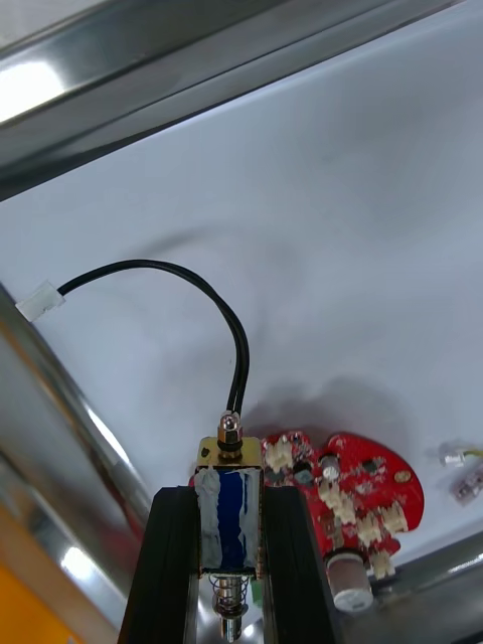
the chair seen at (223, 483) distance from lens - no chair in view
